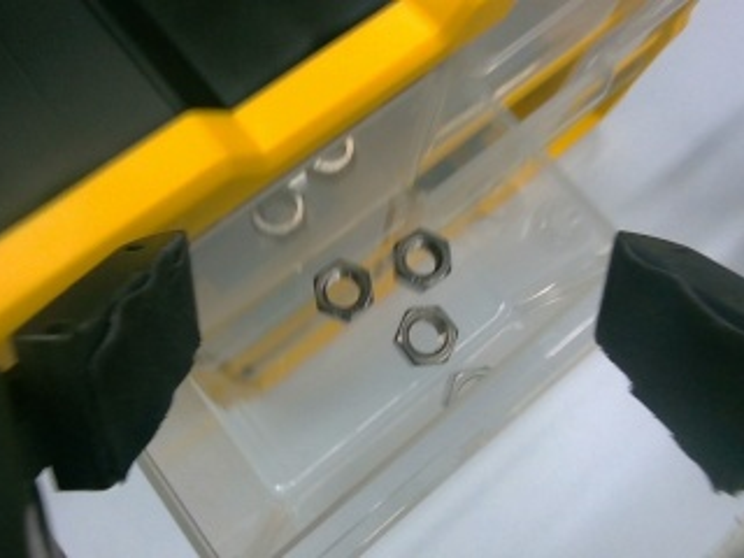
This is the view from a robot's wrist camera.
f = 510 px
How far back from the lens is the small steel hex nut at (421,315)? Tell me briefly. Approximately 16.4 inches.
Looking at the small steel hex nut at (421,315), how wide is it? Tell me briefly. Looks like 2.0 inches.
